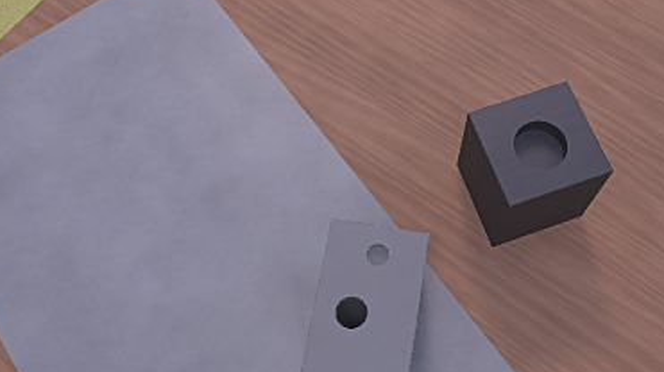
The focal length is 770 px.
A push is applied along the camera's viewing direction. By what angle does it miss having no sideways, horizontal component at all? Approx. 22°.
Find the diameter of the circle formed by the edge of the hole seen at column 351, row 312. Approx. 1.7 cm.
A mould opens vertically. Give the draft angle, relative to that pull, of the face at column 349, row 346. Approx. 90°.
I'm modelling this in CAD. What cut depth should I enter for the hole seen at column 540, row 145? Approx. 1.2 cm.
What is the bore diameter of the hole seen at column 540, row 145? Approx. 3.0 cm.
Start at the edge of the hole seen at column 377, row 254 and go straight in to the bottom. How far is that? Approx. 0.4 cm.
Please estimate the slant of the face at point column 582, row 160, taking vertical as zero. Approx. 90°.
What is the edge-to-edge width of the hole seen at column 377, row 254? Approx. 1.2 cm.
